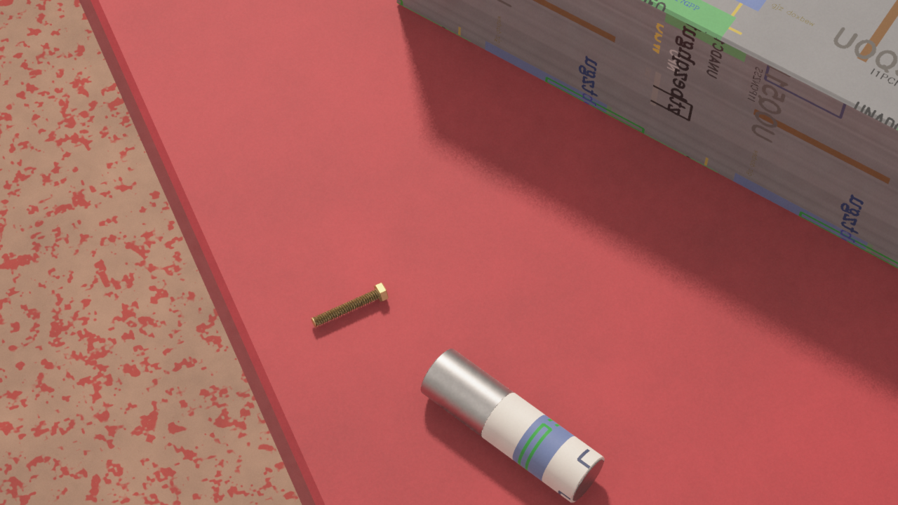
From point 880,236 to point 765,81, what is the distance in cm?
5.8

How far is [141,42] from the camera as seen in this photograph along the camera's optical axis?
22.36 inches

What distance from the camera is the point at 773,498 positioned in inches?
19.42

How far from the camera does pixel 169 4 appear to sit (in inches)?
22.66

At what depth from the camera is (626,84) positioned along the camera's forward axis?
539 millimetres

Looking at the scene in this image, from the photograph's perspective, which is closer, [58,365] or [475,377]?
[475,377]

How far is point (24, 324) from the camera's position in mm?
1576

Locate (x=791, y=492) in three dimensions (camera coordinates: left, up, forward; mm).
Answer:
(-89, -62, 494)

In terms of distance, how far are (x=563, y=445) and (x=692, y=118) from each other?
0.11 meters

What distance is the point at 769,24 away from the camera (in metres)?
0.50

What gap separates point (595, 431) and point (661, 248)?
61 mm

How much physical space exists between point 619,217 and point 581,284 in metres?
0.03

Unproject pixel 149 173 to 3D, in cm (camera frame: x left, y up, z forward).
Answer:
(25.9, 6.8, 165.7)

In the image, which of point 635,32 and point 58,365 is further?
point 58,365

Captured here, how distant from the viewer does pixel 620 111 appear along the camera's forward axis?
21.68 inches

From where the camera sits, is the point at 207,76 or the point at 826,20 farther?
the point at 207,76

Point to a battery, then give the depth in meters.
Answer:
[512,425], 0.488 meters

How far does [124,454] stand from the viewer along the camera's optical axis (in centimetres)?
151.5
